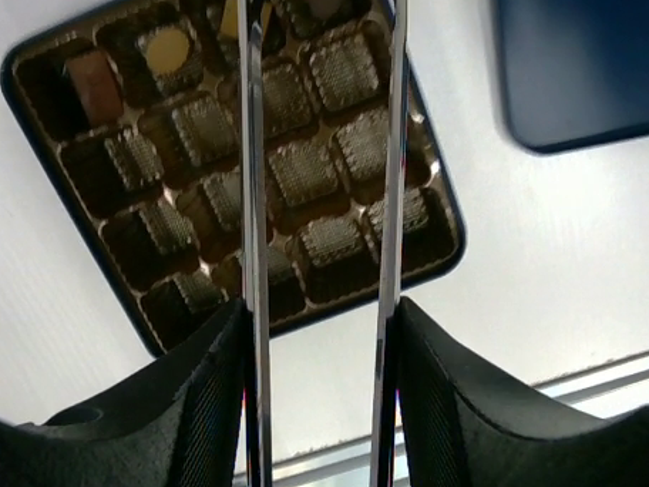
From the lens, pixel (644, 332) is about 36.7 centimetres away.
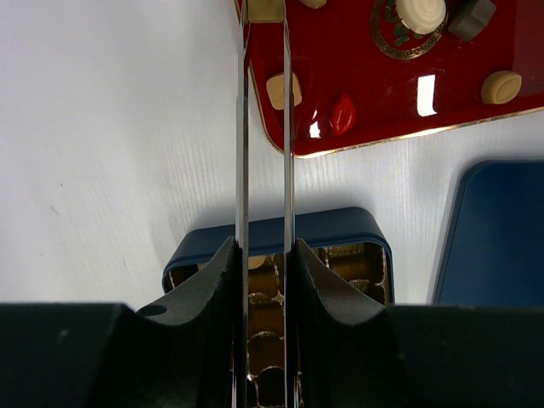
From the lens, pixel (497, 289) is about 31.9 centimetres away.
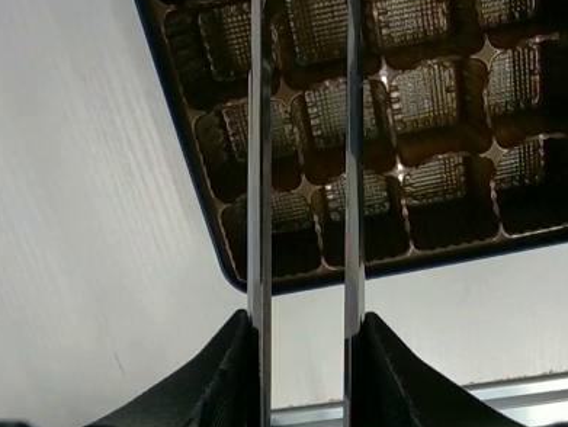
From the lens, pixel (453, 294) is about 33.4 centimetres away.
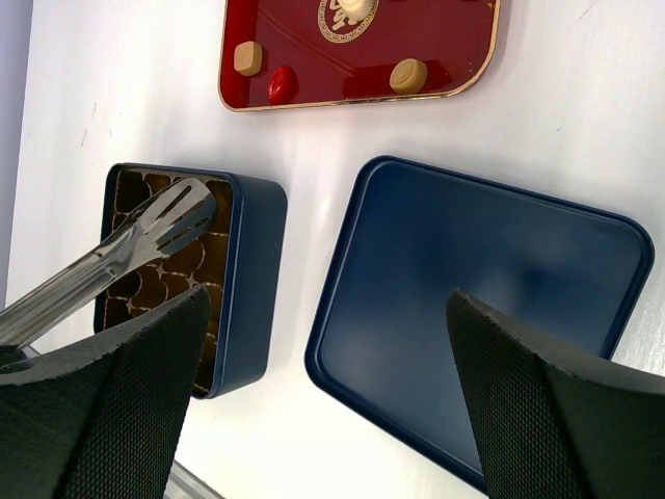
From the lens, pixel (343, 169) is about 32.0 centimetres away.
